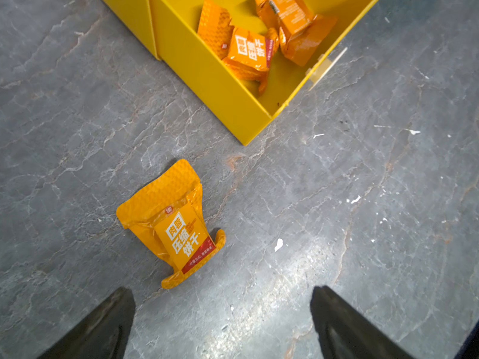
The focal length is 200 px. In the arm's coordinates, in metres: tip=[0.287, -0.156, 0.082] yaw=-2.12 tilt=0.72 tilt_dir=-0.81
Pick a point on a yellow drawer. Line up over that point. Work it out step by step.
Yellow drawer: at (162, 23)
Spot straight below the gripper: (202, 267)
Offset right in the picture: about -0.039 m
Offset up in the picture: about 0.166 m
Picture right, in the arm's axes = (cos(yaw), sin(yaw)) = (cos(-2.12), sin(-2.12)) = (-0.522, -0.853)
Picture up, in the arm's axes = (-sin(yaw), cos(yaw)) = (0.853, -0.522)
Move = offset right * picture right + offset up * picture up = -0.039 * (-0.522, -0.853) + 0.166 * (0.853, -0.522) = (0.162, -0.053) m
Target = tip + move = (0.287, -0.156) + (0.162, -0.053) = (0.449, -0.209) m
Length of the move = sqrt(0.162^2 + (-0.053)^2) = 0.170 m
Already lined up (within 0.02 m)? 0.170 >= 0.02, so no
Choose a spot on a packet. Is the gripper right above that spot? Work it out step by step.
Packet: at (162, 214)
Spot straight below the gripper: (202, 267)
Offset right in the picture: about -0.033 m
Offset up in the picture: about 0.038 m
Picture right, in the arm's axes = (cos(yaw), sin(yaw)) = (cos(-2.12), sin(-2.12)) = (-0.522, -0.853)
Picture up, in the arm's axes = (-sin(yaw), cos(yaw)) = (0.853, -0.522)
Move = offset right * picture right + offset up * picture up = -0.033 * (-0.522, -0.853) + 0.038 * (0.853, -0.522) = (0.050, 0.008) m
Target = tip + move = (0.287, -0.156) + (0.050, 0.008) = (0.337, -0.148) m
Length of the move = sqrt(0.050^2 + 0.008^2) = 0.051 m
Lined up (within 0.02 m)? 0.051 >= 0.02, so no
